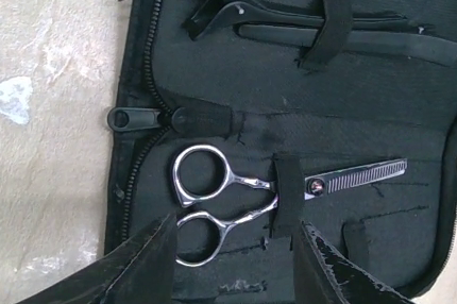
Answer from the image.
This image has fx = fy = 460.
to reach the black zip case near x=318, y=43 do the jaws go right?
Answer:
yep
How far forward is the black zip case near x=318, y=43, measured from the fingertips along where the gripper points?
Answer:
Approx. 9.0 cm.
